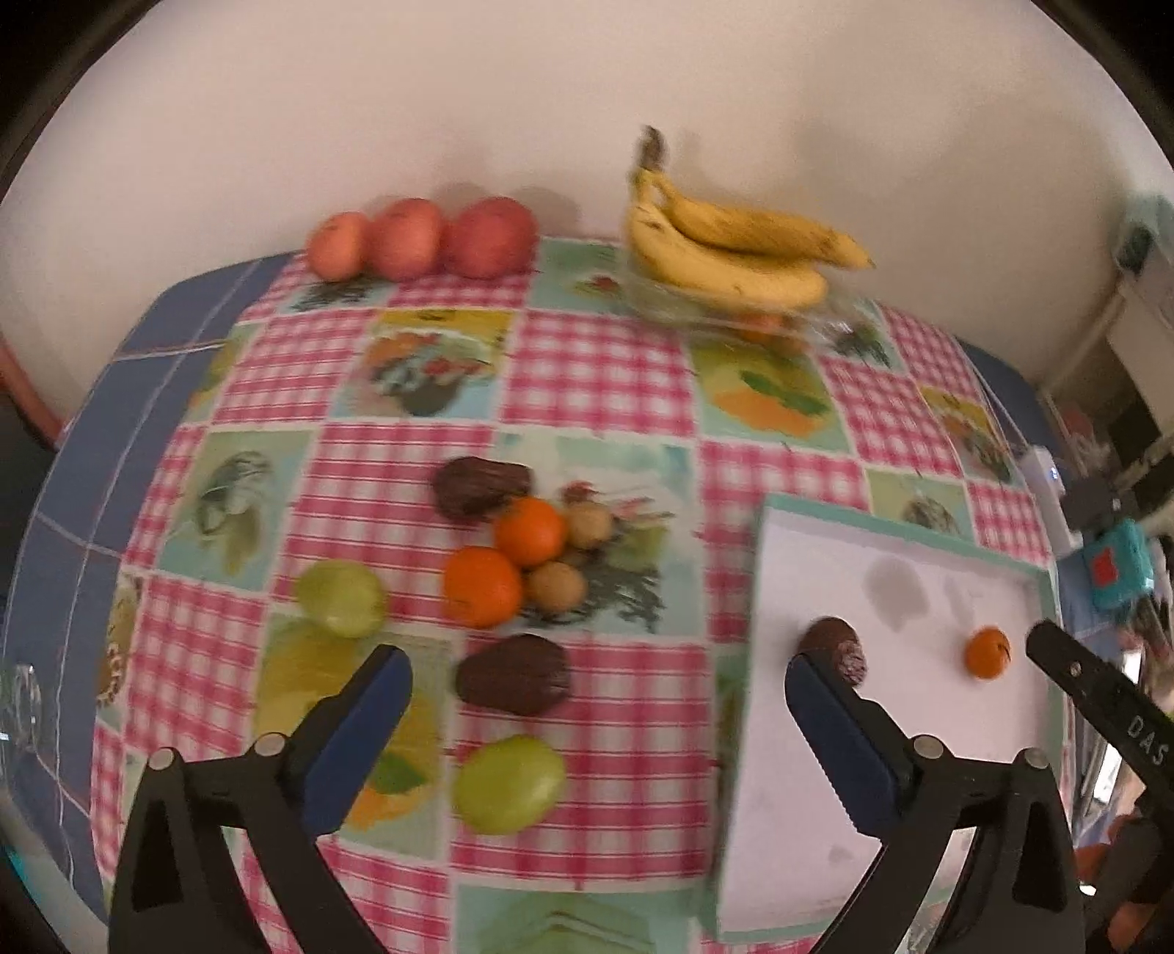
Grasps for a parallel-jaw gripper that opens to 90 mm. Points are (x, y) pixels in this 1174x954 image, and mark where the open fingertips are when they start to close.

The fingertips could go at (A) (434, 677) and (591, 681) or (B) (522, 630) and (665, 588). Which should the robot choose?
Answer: A

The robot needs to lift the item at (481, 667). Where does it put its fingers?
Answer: [[426, 688], [601, 663]]

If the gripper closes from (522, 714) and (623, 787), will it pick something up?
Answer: No

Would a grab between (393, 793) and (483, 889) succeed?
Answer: No

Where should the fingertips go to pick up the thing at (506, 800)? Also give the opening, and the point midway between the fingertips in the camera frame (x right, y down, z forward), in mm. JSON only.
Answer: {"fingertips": [[464, 733], [559, 829]], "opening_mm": 62, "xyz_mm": [-38, 120, 176]}

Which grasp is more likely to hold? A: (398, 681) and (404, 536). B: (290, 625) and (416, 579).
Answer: B

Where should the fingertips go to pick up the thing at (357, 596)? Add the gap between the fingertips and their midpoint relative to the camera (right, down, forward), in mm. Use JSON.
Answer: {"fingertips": [[342, 660], [355, 556]], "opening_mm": 57, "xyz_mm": [-128, 46, 206]}

